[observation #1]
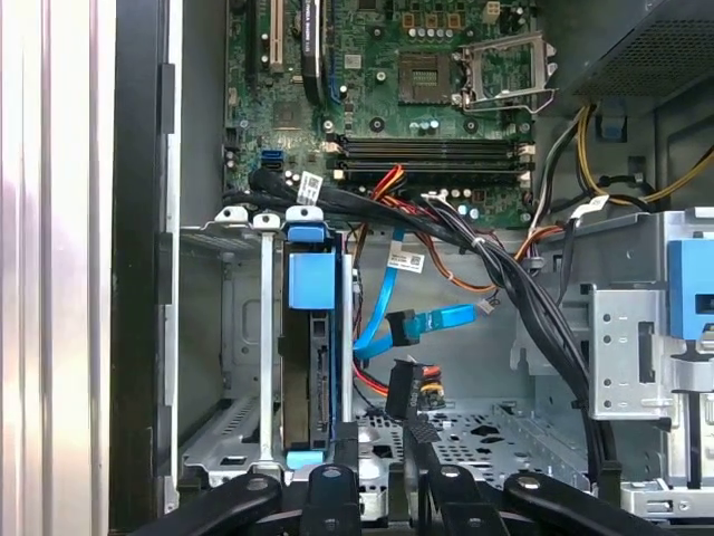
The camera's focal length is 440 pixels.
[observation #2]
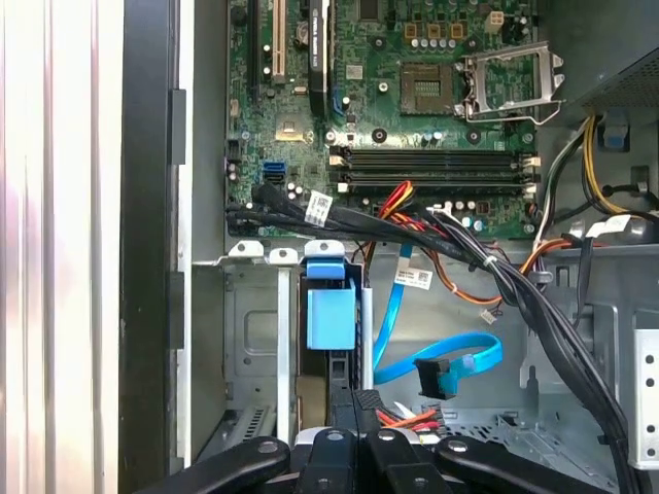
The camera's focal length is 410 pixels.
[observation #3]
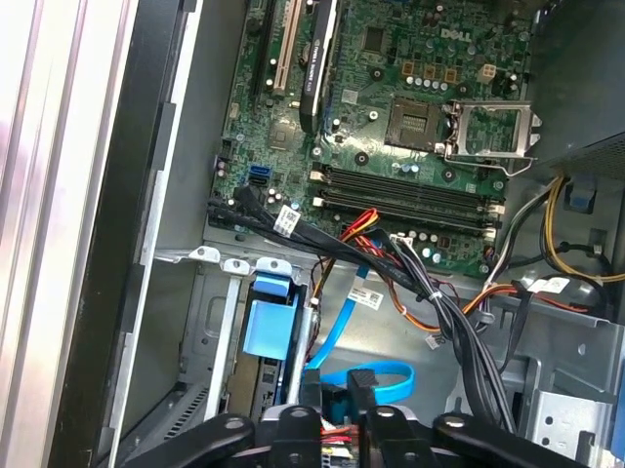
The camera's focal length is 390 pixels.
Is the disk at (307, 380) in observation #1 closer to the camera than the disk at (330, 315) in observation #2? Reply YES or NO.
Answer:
NO
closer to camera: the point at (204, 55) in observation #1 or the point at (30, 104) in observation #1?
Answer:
point at (204, 55) in observation #1
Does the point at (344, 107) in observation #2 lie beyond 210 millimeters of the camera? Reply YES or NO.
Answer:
YES
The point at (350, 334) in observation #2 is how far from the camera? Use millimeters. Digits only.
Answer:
180
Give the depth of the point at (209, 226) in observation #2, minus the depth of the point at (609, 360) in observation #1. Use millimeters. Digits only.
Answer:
71
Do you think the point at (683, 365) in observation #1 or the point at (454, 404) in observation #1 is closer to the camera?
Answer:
point at (683, 365) in observation #1
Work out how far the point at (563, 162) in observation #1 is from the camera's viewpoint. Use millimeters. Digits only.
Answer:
358
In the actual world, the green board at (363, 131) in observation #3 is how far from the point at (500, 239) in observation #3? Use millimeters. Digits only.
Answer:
149
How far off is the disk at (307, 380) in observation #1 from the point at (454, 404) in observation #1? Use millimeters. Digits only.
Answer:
190
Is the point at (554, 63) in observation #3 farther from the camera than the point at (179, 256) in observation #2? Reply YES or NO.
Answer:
YES
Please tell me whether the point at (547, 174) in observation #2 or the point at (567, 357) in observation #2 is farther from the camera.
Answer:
point at (547, 174) in observation #2
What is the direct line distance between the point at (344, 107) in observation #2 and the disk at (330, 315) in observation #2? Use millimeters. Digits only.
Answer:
197
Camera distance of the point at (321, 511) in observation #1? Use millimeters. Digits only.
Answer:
92
